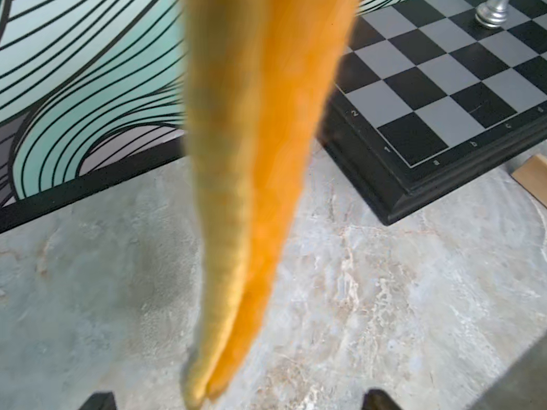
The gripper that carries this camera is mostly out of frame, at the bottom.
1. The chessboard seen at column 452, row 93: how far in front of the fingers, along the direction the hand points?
Approximately 10 in.
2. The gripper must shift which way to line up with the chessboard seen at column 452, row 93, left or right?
The answer is right.
